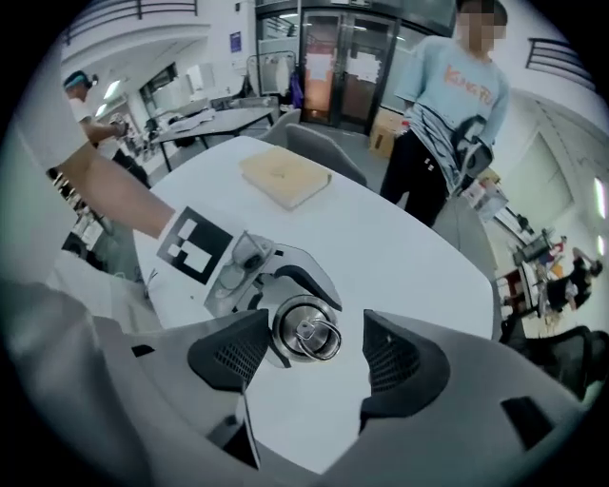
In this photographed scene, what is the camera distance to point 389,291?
245 mm

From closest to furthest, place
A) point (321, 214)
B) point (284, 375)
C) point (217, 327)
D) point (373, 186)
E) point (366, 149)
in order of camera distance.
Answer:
1. point (217, 327)
2. point (284, 375)
3. point (321, 214)
4. point (373, 186)
5. point (366, 149)

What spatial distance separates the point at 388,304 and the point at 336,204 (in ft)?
0.814

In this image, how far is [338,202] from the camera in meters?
0.347

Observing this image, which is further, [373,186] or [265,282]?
[373,186]

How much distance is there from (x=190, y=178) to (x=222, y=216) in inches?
11.03

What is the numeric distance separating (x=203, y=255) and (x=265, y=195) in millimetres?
210

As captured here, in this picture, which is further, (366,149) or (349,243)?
(366,149)

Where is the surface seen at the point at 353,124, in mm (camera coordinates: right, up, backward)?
(921, 2599, -2525)

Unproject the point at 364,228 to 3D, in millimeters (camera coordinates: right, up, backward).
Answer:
(121, 33, -311)

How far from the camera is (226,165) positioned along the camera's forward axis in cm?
42.7

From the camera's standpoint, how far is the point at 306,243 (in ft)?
0.956

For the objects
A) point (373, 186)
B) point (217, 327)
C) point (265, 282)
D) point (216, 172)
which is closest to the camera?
point (217, 327)

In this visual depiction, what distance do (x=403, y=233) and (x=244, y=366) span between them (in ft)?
1.216

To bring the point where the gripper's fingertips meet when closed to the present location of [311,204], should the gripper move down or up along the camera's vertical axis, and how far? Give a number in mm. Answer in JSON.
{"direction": "up", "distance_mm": 149}

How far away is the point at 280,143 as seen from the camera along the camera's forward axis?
2.805 feet

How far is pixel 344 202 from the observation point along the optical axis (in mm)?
348

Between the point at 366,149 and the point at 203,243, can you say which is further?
the point at 366,149

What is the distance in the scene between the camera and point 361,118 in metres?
2.366

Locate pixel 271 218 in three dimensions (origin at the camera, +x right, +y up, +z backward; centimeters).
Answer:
(-9.0, 5.7, -31.9)

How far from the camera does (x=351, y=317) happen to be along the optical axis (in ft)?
0.730

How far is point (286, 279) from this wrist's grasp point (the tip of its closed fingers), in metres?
0.158

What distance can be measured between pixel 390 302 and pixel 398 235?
0.158 meters

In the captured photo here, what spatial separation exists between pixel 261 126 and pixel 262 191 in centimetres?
300.9

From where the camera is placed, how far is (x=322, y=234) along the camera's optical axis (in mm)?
302

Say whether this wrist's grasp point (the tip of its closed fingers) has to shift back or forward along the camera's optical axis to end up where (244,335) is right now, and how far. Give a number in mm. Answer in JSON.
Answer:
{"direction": "back", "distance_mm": 44}

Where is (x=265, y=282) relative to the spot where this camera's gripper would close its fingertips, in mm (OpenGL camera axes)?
(-76, -20, -145)
